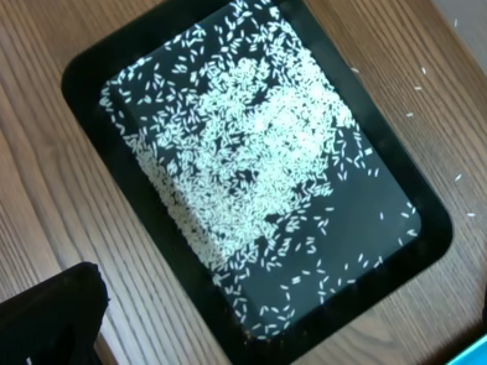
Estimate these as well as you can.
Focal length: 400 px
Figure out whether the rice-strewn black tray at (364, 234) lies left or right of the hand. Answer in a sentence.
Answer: Relative to my fingers, the rice-strewn black tray is on my right.
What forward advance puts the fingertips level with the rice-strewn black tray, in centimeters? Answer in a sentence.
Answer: Along the gripper's pointing direction, the rice-strewn black tray lies ahead of the fingertips by 18.7cm.
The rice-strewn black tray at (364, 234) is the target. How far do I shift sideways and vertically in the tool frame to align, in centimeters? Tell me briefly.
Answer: Go 5.5cm to the right and 13.6cm down.
